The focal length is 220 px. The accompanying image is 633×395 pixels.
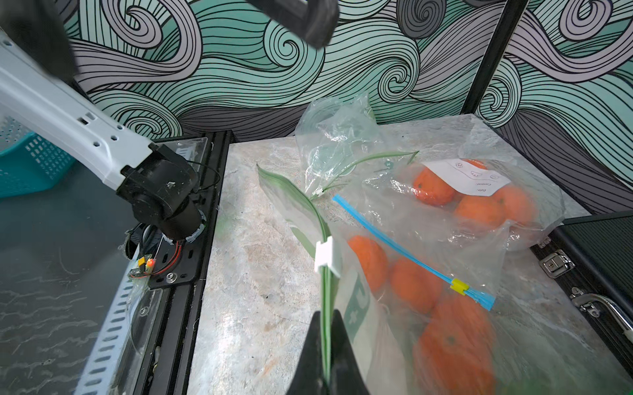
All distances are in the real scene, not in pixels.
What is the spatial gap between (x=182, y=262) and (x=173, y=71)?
1.379 ft

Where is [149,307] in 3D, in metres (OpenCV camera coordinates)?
(-0.251, 0.152, 0.321)

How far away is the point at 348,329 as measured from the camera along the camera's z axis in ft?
0.659

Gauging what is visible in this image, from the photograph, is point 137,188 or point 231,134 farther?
point 231,134

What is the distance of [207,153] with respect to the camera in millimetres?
549

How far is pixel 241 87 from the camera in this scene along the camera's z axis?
22.35 inches

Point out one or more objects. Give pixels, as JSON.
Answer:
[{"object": "clear zip-top bag", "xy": [386, 342]}, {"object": "white slider", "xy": [325, 255]}, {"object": "empty clear bag", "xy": [335, 136]}]

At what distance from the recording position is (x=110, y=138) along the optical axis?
269 mm

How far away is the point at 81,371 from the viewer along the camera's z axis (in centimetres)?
27.5

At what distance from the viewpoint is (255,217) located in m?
0.429

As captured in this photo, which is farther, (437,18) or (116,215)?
(437,18)

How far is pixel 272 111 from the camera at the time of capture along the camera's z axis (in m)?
0.623

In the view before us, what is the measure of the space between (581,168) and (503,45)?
0.348 meters

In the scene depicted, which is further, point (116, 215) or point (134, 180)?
point (116, 215)

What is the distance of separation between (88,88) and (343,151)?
602mm

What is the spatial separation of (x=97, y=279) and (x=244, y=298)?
0.784 feet

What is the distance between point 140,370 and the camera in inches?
10.86

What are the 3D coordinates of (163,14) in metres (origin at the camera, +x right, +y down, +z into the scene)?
(-0.323, -0.341, 0.448)
